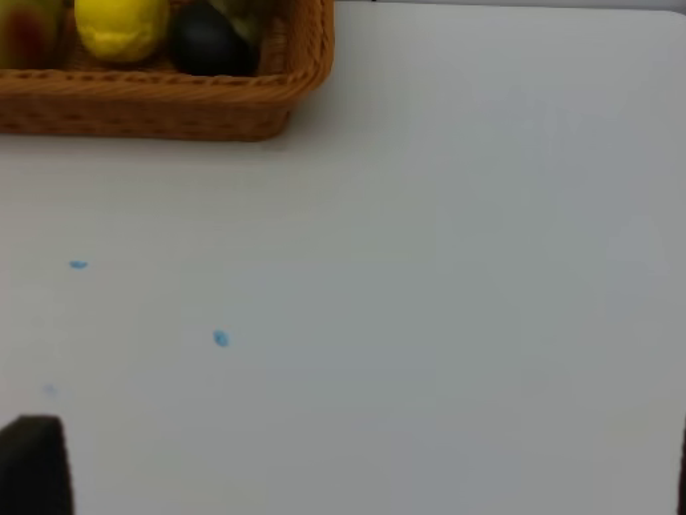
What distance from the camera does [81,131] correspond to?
0.535 metres

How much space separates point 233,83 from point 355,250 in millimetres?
128

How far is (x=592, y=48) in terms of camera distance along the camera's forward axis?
0.627 meters

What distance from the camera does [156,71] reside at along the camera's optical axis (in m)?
0.572

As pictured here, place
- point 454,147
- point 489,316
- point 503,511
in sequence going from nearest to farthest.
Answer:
point 503,511 → point 489,316 → point 454,147

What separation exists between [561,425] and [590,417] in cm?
1.7

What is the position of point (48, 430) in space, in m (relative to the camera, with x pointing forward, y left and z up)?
(0.113, 0.041, -0.024)

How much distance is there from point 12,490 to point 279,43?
543 millimetres

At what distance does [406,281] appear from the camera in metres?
0.471

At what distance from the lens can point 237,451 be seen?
39.8cm

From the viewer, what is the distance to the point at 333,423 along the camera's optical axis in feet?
1.343

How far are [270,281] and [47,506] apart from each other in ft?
1.169

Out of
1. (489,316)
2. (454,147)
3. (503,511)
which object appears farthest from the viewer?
(454,147)

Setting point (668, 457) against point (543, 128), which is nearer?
point (668, 457)

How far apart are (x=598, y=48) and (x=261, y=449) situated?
42.0 cm

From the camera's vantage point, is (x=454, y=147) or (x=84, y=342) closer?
(x=84, y=342)

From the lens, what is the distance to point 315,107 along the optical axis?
57.1 centimetres

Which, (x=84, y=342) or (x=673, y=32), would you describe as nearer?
(x=84, y=342)

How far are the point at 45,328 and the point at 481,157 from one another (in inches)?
11.60

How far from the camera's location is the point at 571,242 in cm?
49.5

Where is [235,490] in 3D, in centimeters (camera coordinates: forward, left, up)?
(38.6, 5.1, -11.1)

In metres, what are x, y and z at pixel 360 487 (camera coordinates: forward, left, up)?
(0.388, -0.009, -0.110)

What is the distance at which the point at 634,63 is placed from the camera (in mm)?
616
